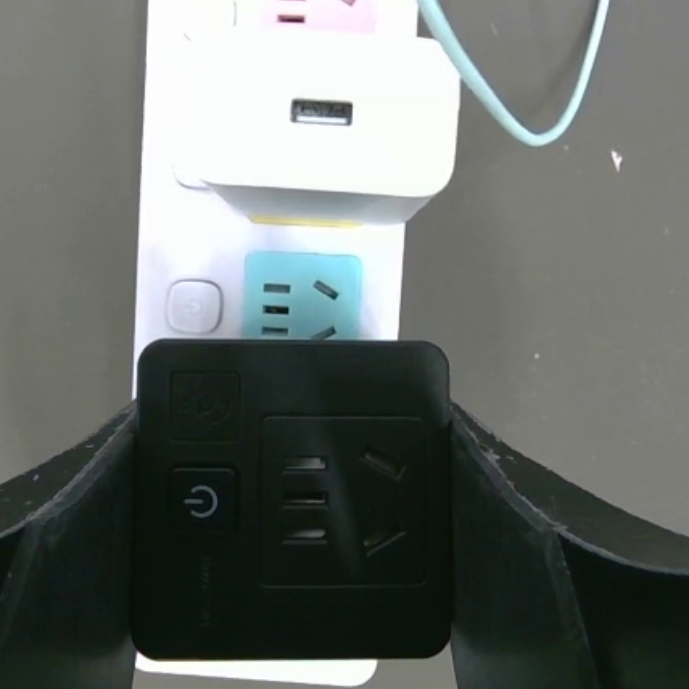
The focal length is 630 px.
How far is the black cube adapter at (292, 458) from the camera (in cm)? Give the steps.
Real span ≈ 5.7 cm
Edge pixels: (292, 342), (292, 659)
Apparent span = 659 - 342 = 317 px
Distance from the camera = focal length * real span / apparent span = 630 * 5.7 / 317 = 11.3 cm
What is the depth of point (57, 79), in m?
0.203
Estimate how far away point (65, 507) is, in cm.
8.5
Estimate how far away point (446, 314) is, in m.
0.206
